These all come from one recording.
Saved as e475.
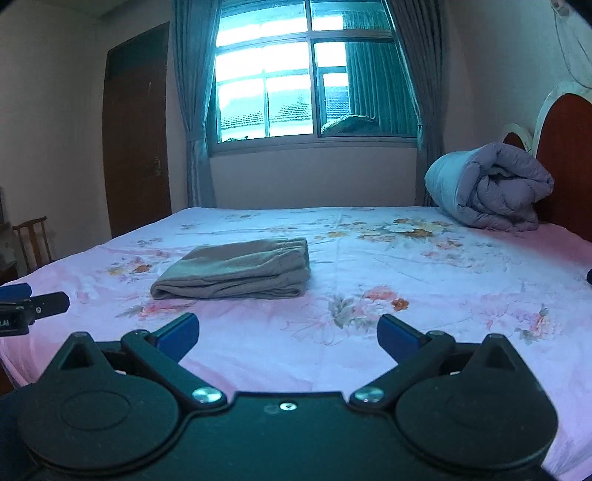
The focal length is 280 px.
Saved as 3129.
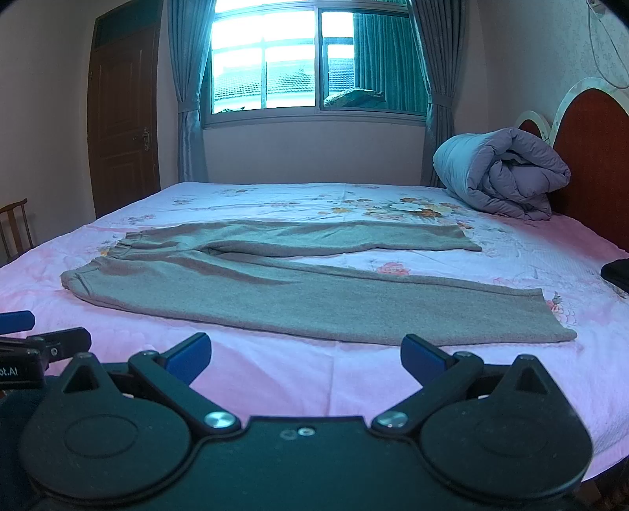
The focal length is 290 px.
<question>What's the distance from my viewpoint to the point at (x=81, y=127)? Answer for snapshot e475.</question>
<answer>About 1776 mm.</answer>
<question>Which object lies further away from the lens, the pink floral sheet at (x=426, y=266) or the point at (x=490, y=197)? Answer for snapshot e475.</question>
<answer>The point at (x=490, y=197).</answer>
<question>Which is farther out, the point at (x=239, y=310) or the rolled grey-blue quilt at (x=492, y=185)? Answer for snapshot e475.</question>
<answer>The rolled grey-blue quilt at (x=492, y=185).</answer>
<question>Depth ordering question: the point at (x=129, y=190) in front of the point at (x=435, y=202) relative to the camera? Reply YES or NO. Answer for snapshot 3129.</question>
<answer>NO.</answer>
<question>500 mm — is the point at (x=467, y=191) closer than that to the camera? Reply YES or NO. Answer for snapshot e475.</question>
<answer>NO.</answer>
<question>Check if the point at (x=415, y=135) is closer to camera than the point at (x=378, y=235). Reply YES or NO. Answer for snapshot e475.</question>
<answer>NO.</answer>
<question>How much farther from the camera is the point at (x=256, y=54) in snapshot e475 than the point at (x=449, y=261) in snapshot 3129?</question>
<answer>1263 mm.</answer>
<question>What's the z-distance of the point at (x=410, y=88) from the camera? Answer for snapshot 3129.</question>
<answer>About 1725 mm.</answer>
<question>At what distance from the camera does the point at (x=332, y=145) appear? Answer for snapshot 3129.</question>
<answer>About 1834 mm.</answer>
